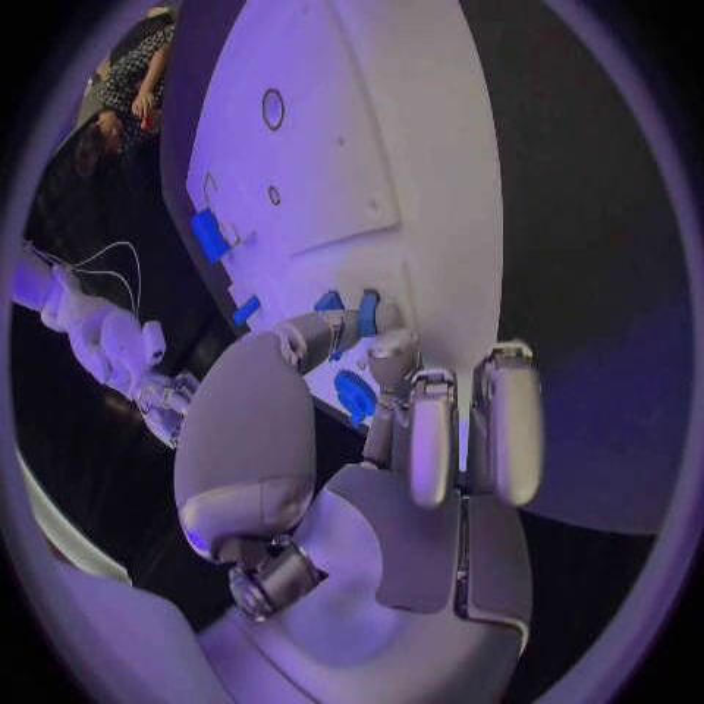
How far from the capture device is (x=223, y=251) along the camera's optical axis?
0.755 ft

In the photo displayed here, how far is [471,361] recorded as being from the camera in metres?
0.119

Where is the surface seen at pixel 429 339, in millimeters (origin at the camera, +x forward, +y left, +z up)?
(132, -51, 7)

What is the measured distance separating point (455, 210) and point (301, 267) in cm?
12.9

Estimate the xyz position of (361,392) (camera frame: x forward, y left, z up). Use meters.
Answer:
(0.217, -0.006, -0.035)

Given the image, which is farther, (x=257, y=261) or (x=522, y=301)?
(x=257, y=261)

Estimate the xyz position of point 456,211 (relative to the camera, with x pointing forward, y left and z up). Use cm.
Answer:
(7.8, -4.8, 5.3)

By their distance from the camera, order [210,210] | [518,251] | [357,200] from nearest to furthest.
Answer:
[518,251], [357,200], [210,210]

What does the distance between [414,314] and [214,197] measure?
259 millimetres

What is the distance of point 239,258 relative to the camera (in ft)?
0.778

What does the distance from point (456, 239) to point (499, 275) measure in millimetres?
26

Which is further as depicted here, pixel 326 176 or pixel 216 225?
pixel 216 225

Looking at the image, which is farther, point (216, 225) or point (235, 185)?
point (216, 225)

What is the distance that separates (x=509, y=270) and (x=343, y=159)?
0.096m

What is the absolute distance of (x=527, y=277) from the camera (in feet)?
0.241

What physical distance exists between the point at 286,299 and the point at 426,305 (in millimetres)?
157

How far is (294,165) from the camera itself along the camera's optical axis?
0.339ft

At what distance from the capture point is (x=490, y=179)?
0.061 metres

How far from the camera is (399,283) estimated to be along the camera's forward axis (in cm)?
11.6

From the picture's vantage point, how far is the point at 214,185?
0.168 m

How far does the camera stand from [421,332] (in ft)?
0.435

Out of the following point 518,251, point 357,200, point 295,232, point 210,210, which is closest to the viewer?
point 518,251

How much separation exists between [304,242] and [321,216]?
0.029m
